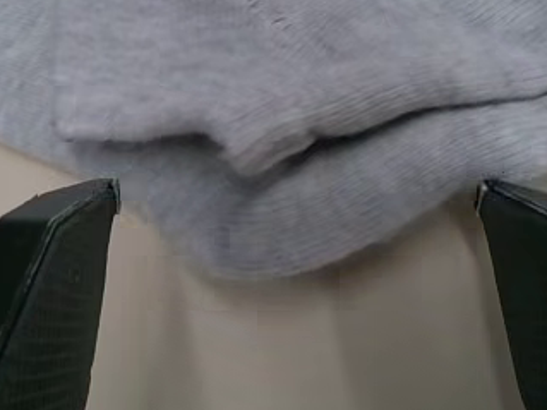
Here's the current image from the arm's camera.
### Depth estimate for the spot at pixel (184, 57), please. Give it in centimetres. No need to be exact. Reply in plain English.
From where the picture was taken, the spot at pixel (184, 57) is about 13 cm away.

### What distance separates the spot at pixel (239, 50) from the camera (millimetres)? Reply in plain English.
From where the picture was taken, the spot at pixel (239, 50) is about 123 mm away.

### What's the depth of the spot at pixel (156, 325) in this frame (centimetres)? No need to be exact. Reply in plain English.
From the viewpoint of this photo, the spot at pixel (156, 325) is 12 cm away.

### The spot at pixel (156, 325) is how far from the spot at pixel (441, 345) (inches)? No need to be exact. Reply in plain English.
The direct distance between the spot at pixel (441, 345) and the spot at pixel (156, 325) works out to 2 in.

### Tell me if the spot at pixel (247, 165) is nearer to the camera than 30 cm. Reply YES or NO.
YES

